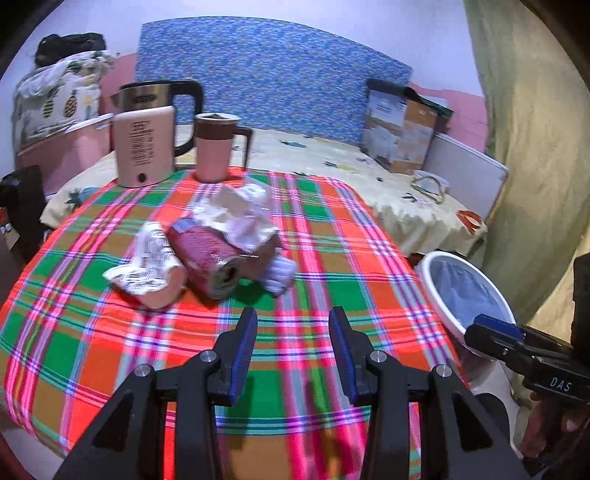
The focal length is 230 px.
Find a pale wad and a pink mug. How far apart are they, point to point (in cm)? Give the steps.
Pale wad: pixel (281, 273), depth ≈ 23.0 cm
Pink mug: pixel (215, 147), depth ≈ 38.6 cm
Difference across the image ≈ 26.1 cm
Depth difference = 38.6 − 23.0 = 15.6 cm
Distance = √(difference across the image² + depth difference²) = √(26.1² + 15.6²) = 30.4 cm
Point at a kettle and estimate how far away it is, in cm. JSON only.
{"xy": [162, 103], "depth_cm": 32.3}
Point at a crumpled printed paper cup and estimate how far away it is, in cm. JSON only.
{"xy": [151, 266], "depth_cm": 19.4}
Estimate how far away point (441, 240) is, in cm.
81.5
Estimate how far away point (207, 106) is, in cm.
116.6
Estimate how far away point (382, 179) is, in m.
0.989
